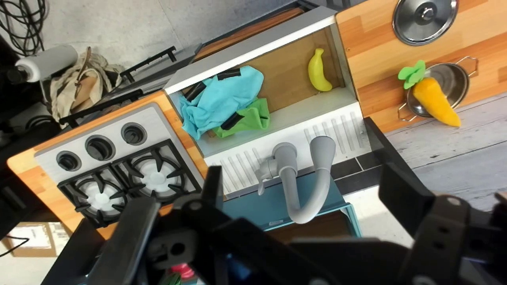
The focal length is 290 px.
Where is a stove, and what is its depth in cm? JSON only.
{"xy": [122, 162], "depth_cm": 58.9}
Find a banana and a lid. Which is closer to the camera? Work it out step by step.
Banana: pixel (319, 81), depth ~ 58.3 cm
Lid: pixel (423, 17), depth ~ 45.0 cm
Compare the depths: 45.0 < 58.3
Answer: lid
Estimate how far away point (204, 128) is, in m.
0.588
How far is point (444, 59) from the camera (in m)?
0.484
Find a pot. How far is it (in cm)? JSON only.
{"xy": [451, 75], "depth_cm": 48.9}
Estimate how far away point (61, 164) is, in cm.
58.2
